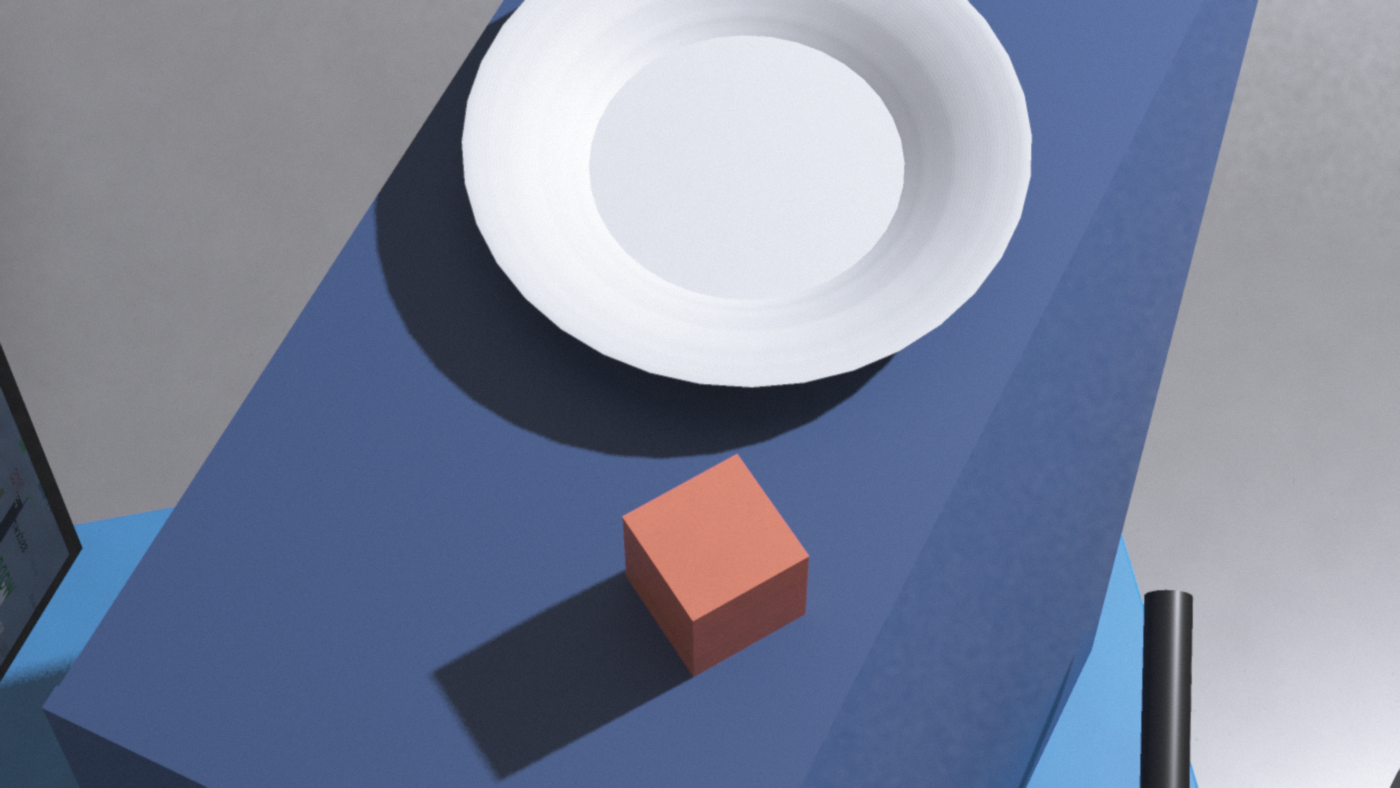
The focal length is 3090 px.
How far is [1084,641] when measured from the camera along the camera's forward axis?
4.715 ft

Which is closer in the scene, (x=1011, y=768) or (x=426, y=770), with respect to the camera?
(x=426, y=770)

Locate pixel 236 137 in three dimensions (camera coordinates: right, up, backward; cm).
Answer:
(-41.2, 22.8, -275.0)

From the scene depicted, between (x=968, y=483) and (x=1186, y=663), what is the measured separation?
0.543m

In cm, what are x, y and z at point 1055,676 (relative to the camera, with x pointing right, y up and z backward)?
(15.7, -12.5, -136.6)

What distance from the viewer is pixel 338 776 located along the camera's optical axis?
2.587 ft

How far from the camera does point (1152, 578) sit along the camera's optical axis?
8.315 feet

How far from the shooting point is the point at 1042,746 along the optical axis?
1.455 metres

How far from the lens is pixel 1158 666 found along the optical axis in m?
1.366

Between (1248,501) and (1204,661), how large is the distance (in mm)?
153

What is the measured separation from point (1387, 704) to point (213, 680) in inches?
71.54

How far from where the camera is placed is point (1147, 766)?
4.445 ft

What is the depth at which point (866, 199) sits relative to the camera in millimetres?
868

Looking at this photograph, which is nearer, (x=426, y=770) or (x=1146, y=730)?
(x=426, y=770)

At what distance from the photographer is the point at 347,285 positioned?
0.860 metres

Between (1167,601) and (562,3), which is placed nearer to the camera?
(562,3)

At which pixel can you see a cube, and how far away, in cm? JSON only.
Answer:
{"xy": [715, 564], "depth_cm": 77.9}

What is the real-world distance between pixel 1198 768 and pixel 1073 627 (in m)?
1.142
